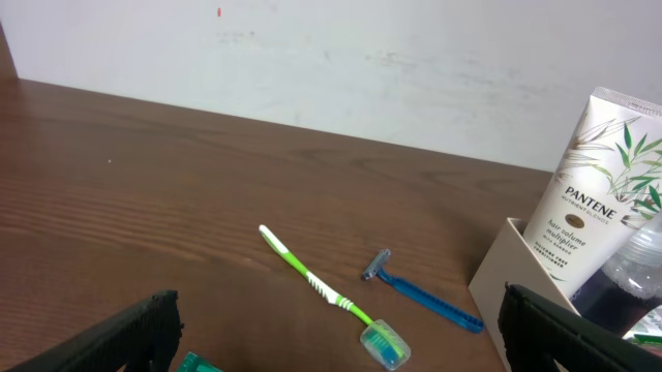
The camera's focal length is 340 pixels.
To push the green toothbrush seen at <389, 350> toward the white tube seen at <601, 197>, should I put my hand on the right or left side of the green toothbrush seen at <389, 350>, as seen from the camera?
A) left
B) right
A) left

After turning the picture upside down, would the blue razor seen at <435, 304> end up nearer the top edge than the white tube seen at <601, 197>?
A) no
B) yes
B) yes

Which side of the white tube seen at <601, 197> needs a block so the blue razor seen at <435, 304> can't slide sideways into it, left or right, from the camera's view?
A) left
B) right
A) left

